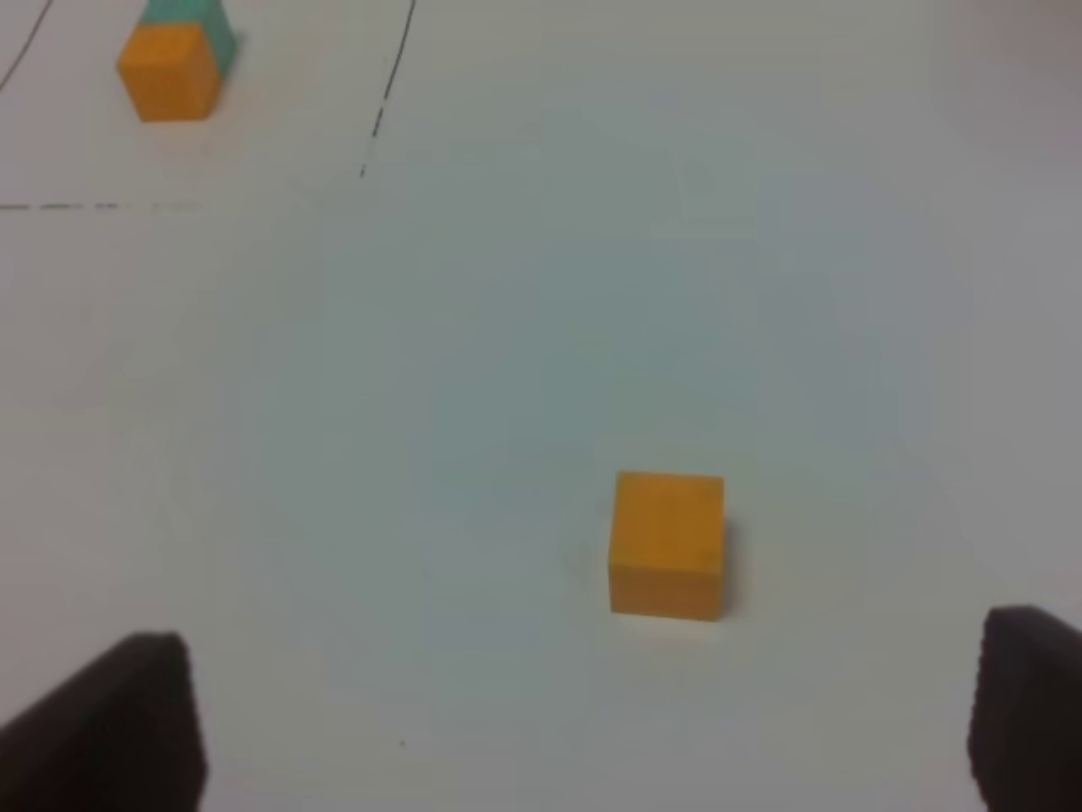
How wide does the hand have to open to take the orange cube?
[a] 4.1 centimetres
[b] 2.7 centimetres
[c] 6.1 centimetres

a

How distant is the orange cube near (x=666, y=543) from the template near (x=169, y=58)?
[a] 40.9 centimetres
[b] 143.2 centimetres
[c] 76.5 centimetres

a

